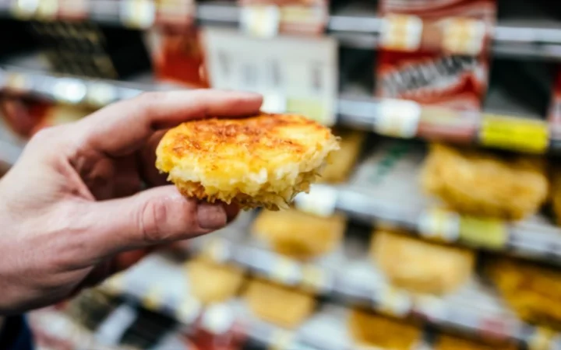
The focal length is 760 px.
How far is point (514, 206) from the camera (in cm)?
111.2
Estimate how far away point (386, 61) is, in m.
1.129
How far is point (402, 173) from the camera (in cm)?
130.2
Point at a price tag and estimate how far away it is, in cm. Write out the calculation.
Position in the image: (514, 134)
Opposite edges: (481, 129), (548, 138)
Apparent size = sqrt((548 - 481)^2 + (138 - 129)^2) = 68 px
Actual size: about 9.5 cm
Distance from the camera = focal length * actual size / apparent size = 760 * 9.5 / 68 = 106.2 cm
